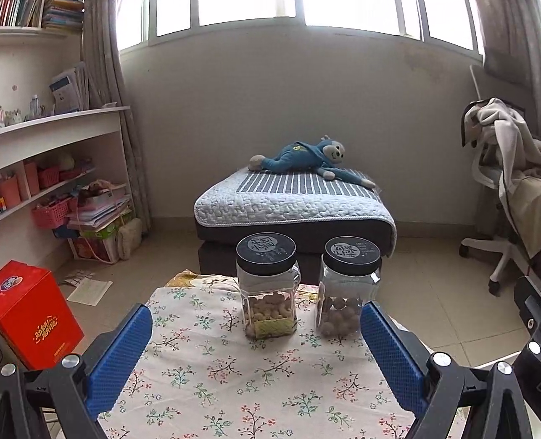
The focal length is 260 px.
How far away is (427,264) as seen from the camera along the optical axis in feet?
3.45

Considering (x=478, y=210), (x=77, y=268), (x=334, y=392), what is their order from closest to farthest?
(x=334, y=392) → (x=77, y=268) → (x=478, y=210)

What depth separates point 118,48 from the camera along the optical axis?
900mm

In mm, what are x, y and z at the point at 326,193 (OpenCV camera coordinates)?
(162, -75, 735)

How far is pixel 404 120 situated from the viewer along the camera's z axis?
107.5 centimetres

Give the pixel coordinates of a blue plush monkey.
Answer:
(304, 158)

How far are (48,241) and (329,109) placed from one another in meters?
1.58

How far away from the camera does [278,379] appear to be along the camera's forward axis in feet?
1.13

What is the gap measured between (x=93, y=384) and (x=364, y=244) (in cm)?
42.0

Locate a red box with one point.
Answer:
(30, 314)

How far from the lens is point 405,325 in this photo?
736mm

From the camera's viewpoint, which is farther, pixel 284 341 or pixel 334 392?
pixel 284 341

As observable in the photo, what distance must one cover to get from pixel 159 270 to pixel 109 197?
1.436 ft

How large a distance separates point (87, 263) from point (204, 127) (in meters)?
0.93

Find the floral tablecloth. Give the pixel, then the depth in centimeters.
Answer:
(245, 402), 30.5 centimeters

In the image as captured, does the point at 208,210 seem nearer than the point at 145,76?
Yes

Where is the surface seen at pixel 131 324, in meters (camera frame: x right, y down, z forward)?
(-0.056, 0.042, 0.088)

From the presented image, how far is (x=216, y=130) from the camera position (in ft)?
3.91

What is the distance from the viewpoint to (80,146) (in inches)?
43.45

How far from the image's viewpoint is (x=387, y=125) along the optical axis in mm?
1098
